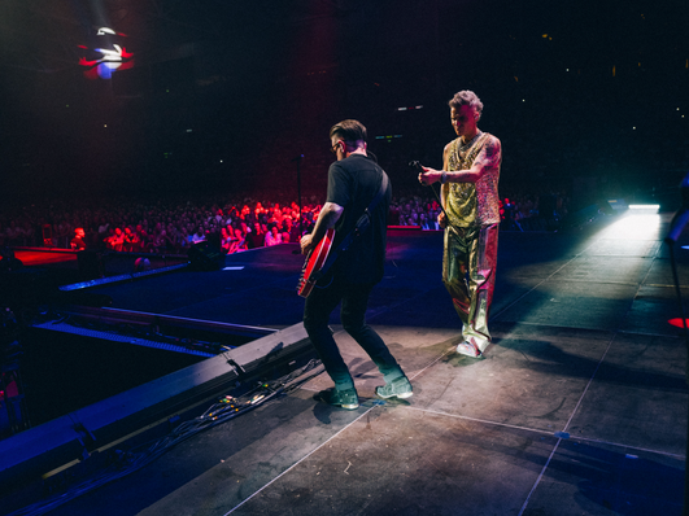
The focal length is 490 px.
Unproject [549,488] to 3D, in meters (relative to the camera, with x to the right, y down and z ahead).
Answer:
(0.77, 0.86, 1.81)

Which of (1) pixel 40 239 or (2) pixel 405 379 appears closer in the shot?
(2) pixel 405 379

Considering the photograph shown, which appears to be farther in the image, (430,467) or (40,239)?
(40,239)

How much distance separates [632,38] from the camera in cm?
1484

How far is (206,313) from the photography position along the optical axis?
15.8ft

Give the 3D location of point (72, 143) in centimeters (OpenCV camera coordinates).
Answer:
(-1383, -584, 2539)

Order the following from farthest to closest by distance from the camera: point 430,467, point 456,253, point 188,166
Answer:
point 188,166, point 456,253, point 430,467

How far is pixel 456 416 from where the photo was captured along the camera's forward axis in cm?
239

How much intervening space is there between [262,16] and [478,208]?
16.1 meters

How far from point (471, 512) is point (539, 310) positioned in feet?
9.52

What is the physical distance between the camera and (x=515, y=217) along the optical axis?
1263cm

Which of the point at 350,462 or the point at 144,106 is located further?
the point at 144,106

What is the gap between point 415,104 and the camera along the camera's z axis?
18.3 m

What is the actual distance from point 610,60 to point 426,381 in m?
16.3

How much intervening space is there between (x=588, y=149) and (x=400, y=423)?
16.0m

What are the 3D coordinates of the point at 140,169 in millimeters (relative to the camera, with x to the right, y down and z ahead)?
(-10343, -4521, 25299)

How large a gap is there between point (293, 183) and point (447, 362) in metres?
18.8

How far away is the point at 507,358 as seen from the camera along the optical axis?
315 cm

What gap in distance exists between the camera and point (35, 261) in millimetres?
10732

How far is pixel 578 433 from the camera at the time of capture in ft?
7.11

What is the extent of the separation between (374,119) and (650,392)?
17986 mm

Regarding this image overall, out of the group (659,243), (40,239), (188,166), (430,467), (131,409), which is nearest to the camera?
(430,467)

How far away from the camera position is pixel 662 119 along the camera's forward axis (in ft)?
49.0
